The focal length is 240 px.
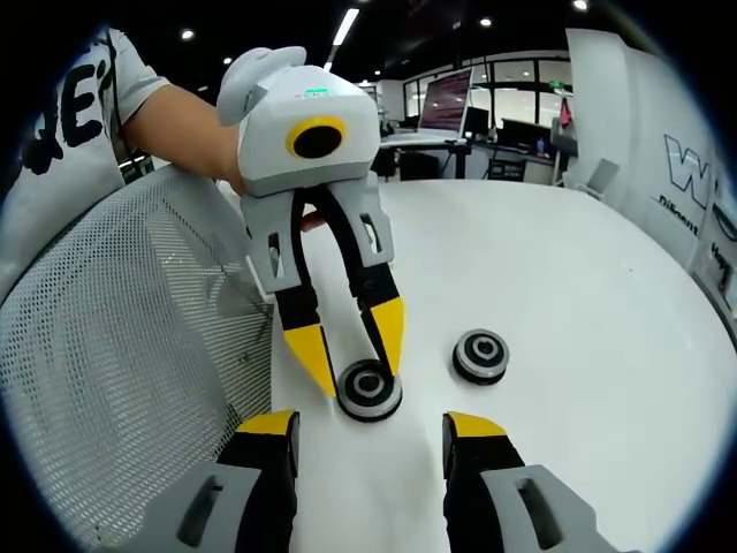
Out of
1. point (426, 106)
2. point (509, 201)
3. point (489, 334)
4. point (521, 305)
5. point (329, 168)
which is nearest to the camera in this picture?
point (329, 168)

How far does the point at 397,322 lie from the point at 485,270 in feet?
0.584

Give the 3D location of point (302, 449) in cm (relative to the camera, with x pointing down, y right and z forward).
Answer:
(10.0, -4.4, 13.1)

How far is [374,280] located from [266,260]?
2.49 inches

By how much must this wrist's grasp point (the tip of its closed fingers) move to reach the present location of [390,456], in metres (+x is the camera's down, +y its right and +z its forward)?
(0.038, 0.009, 0.001)

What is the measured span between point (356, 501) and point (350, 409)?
0.061m

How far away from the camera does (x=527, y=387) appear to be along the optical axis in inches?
5.93

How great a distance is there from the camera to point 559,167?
5.264 ft

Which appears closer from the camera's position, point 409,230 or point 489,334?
point 489,334

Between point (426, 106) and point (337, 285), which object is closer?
point (337, 285)

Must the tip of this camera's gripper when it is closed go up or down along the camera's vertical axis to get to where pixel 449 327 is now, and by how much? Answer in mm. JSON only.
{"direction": "up", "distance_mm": 33}

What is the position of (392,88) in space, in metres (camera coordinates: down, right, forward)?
(-4.463, 0.463, 3.857)

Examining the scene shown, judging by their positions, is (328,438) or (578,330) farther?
(578,330)

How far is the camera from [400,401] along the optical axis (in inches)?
5.91

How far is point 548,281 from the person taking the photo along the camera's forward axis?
0.246 metres

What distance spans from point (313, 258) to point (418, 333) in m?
0.173

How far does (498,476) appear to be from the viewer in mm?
47

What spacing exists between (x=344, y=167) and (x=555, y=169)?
8.562ft

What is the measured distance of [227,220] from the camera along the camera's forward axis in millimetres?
249

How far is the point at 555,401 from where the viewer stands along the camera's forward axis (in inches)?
5.36

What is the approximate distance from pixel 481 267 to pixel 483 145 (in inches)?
80.42

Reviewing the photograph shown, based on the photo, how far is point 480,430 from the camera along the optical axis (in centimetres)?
7.8

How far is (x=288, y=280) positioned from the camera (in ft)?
0.422

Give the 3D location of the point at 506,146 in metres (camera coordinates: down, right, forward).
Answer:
(-1.307, 1.195, 1.620)

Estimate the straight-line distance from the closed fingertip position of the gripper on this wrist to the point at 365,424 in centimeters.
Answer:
3.1

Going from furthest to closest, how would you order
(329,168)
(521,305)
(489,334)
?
(521,305), (489,334), (329,168)

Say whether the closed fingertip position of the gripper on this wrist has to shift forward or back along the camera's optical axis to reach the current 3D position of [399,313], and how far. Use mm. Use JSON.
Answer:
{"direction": "forward", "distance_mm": 20}
